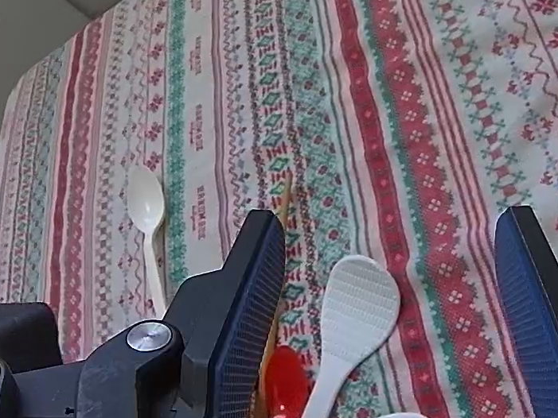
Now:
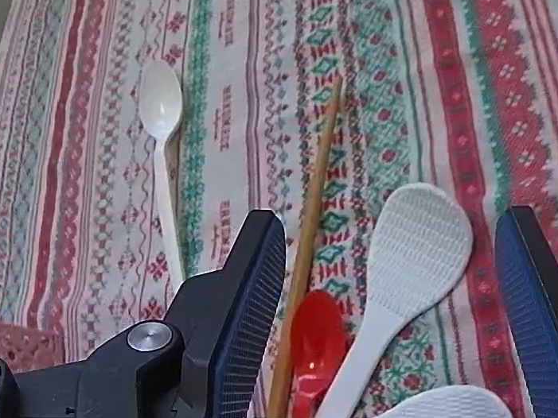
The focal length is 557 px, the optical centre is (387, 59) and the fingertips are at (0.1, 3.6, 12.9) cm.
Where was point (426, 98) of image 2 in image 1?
[360, 186]
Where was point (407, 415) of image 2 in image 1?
out of view
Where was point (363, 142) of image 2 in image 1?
[312, 225]
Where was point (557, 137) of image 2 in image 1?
[464, 209]
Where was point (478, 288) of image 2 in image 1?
[408, 335]
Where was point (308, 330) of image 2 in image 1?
[277, 379]
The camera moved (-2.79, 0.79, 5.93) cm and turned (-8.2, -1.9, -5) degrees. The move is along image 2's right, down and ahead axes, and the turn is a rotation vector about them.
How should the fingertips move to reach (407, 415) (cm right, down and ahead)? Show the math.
Match in image 1: out of view, so can't triangulate
Depth by eye ≈ 18.7 cm
Right of the camera ≈ 0.8 cm
Down from the camera ≈ 14.0 cm
Offset = (right, down, depth) - fingertips = (0.8, 14.0, 18.7) - (0.1, 3.6, 12.9) = (0.7, 10.4, 5.8) cm
Between the fingers? no
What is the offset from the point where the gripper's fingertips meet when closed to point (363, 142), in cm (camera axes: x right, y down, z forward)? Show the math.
Match in image 1: (312, 225)
Lens distortion: too large to triangulate
Depth by eye ≈ 26.0 cm
Right of the camera = (x - centre x) × depth / focal length = (363 - 387) × 26.0 / 557 = -1.1 cm
Down from the camera = (y - centre y) × depth / focal length = (142 - 59) × 26.0 / 557 = 3.9 cm
Offset = (right, down, depth) - fingertips = (-1.1, 3.9, 26.0) - (0.1, 3.6, 12.9) = (-1.2, 0.3, 13.1) cm
Between the fingers? no
